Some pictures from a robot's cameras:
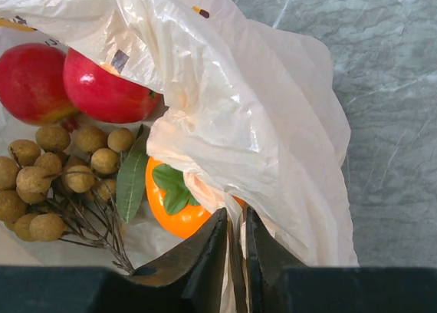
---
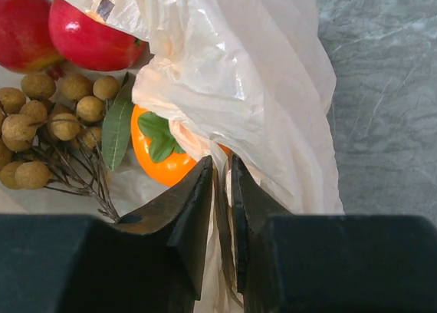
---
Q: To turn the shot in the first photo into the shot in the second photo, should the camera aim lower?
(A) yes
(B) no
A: (A)
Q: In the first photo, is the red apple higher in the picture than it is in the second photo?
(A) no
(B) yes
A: (A)
